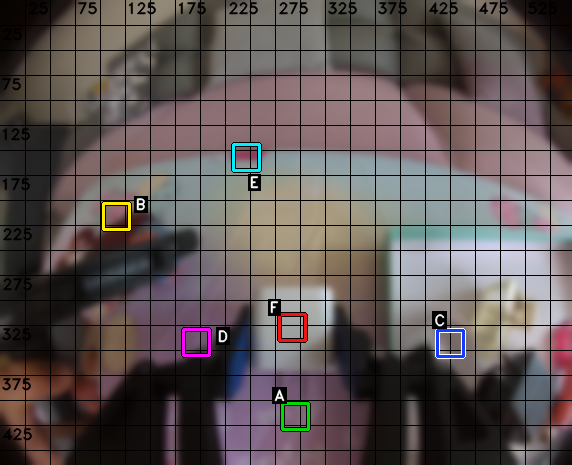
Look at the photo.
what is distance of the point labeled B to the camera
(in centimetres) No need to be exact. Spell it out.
twenty-four centimetres
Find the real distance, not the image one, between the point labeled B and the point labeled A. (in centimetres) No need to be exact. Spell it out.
thirty-two centimetres
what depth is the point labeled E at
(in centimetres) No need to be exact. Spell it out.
twenty-five centimetres
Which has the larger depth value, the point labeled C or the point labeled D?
the point labeled D
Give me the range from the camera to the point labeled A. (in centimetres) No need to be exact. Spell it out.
eleven centimetres
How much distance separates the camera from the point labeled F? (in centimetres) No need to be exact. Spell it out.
ten centimetres
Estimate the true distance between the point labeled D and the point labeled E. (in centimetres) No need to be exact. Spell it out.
twenty-two centimetres
